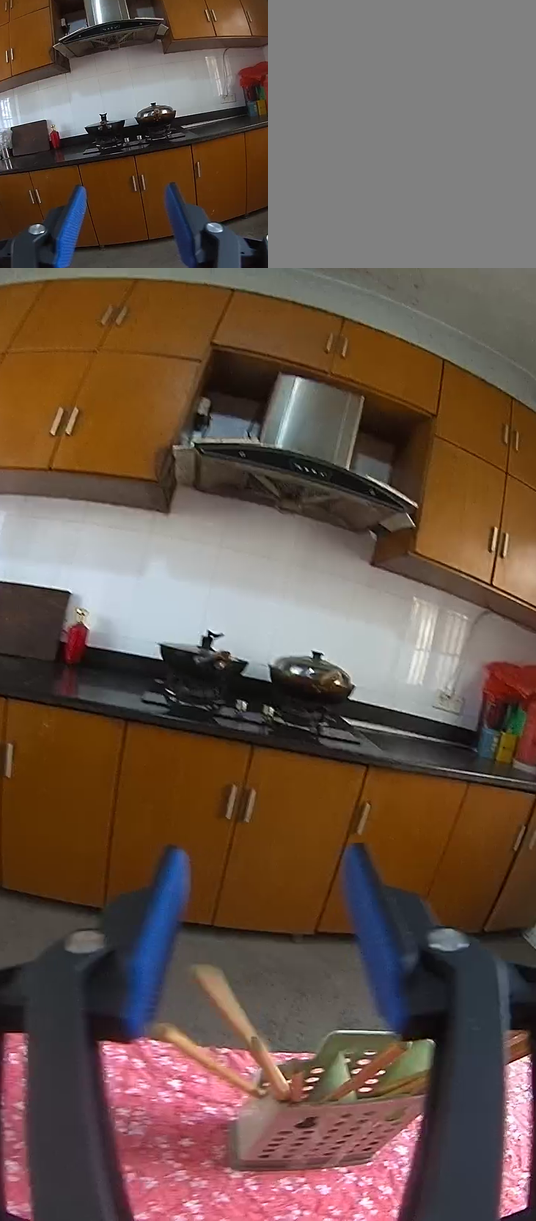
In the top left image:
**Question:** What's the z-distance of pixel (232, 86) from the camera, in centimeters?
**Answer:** 190 cm

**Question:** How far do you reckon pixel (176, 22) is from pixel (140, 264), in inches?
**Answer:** 72 in

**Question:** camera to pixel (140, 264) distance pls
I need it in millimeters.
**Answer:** 1236 mm

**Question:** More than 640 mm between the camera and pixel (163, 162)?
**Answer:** Yes

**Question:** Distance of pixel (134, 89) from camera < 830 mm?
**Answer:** No

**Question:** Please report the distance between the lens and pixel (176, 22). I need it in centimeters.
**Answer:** 147 cm

